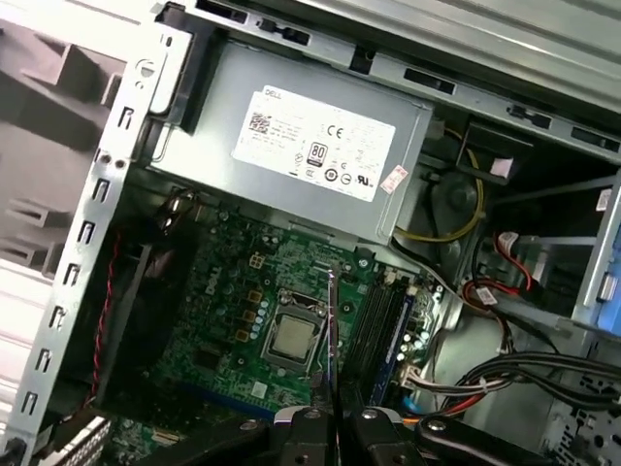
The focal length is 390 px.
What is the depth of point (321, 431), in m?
0.10
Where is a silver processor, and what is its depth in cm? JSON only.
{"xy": [290, 336], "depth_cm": 33.9}
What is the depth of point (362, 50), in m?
0.20
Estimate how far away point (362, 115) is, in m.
0.20
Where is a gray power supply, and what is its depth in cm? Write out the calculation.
Position in the image: (301, 146)
Opposite edges: (205, 106), (409, 177)
Span in pixels = sqrt((409 - 205)^2 + (177 - 106)^2) = 216 px
Real span ≈ 11.5 cm
Distance = focal length * real span / span in pixels = 390 * 11.5 / 216 = 20.8 cm
